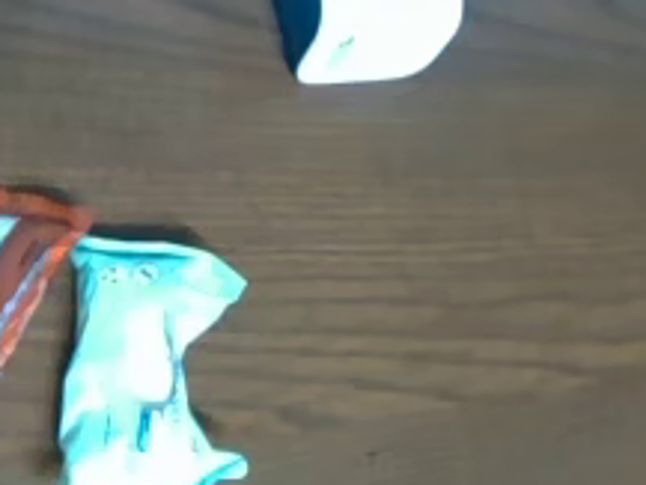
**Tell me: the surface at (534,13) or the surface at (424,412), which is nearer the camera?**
The surface at (424,412), by the look of it.

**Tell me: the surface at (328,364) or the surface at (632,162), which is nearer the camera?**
The surface at (328,364), by the look of it.

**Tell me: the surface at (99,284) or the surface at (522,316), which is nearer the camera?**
The surface at (99,284), by the look of it.

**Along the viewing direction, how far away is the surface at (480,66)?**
I'd estimate 596 mm.

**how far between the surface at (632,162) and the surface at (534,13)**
Straight line: 118 mm.

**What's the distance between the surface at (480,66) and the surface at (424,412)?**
~220 mm

